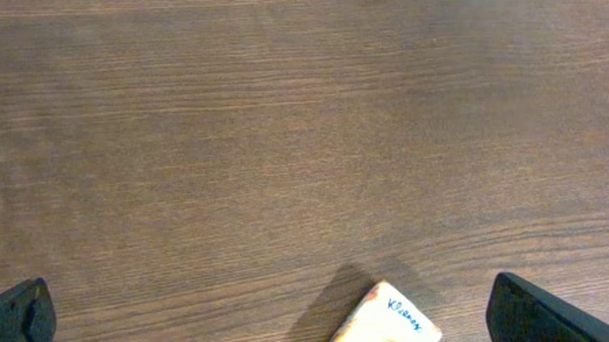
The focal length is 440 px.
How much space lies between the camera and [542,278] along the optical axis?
37.7cm

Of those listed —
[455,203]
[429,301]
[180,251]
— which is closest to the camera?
[180,251]

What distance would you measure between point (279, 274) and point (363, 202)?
89 mm

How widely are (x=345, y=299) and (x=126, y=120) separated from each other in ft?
0.73

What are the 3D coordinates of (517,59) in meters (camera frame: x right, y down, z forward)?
(0.207, -0.110, 0.439)

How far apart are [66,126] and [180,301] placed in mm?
167

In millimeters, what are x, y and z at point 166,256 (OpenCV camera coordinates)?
(-103, 64, 327)

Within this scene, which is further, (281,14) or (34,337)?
(281,14)

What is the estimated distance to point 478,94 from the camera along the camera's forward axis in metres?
0.42

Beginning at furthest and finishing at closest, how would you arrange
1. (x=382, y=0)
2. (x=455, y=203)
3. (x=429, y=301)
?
(x=382, y=0) → (x=455, y=203) → (x=429, y=301)

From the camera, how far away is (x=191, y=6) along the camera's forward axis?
393 mm

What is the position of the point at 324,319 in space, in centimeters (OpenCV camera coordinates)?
(1.4, 10.9, 33.5)

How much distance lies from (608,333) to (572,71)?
44.7cm

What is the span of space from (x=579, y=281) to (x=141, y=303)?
0.35 metres

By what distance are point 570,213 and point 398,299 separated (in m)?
0.19

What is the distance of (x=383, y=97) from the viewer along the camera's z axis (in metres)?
0.40

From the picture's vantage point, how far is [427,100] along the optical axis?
407 mm

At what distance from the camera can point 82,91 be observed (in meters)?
0.35

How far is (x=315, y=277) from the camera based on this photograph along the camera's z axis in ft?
1.12

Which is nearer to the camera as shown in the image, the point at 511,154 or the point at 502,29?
the point at 511,154

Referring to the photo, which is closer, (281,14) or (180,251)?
(180,251)

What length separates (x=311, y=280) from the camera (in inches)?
13.47

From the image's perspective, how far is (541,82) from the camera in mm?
436
